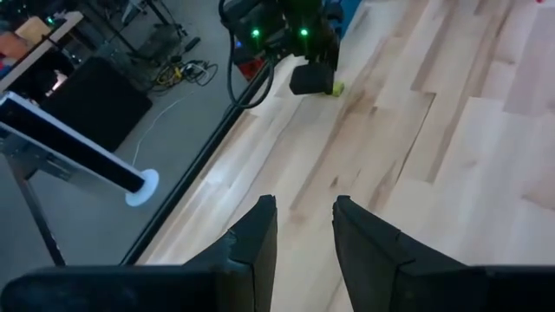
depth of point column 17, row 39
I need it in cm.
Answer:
roughly 200.1 centimeters
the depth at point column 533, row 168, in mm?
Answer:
roughly 329 millimeters
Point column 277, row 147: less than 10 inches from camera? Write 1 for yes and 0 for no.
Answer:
0
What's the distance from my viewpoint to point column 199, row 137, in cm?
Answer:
roughly 208.9 centimeters
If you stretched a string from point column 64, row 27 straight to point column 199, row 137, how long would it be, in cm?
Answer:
roughly 124.2 centimeters
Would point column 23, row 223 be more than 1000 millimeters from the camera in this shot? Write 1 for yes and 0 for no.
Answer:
1
